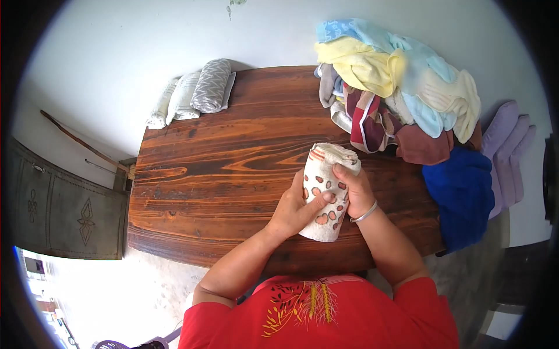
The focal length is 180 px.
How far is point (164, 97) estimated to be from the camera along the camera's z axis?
450 millimetres

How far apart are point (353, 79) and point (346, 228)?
0.324m

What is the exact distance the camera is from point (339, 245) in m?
0.350

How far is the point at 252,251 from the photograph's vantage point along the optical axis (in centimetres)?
29.6

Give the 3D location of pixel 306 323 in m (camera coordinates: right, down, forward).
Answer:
(0.033, 0.200, 0.188)

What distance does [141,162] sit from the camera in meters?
0.467

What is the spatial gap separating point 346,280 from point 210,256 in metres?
0.301

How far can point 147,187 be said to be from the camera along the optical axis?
0.436 m

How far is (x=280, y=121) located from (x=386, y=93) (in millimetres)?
275

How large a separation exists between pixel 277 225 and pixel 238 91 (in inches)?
16.42

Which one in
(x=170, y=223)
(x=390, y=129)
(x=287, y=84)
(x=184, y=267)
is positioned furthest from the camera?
(x=184, y=267)

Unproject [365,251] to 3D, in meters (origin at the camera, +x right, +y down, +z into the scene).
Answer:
(0.181, 0.159, 0.343)

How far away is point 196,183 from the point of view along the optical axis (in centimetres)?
42.1

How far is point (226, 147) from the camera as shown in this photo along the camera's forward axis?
443 millimetres

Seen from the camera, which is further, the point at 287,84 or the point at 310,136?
the point at 287,84

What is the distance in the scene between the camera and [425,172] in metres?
0.357

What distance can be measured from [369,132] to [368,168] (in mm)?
92

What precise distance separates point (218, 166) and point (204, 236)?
176 mm

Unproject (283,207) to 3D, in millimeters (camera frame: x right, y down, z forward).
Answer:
(1, 49, 306)

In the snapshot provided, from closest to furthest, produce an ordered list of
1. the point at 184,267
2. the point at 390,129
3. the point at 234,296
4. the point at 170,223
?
1. the point at 234,296
2. the point at 390,129
3. the point at 170,223
4. the point at 184,267

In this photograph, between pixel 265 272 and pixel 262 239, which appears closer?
pixel 262 239

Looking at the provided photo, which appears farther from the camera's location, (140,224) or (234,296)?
(140,224)

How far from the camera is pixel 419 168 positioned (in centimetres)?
38.1
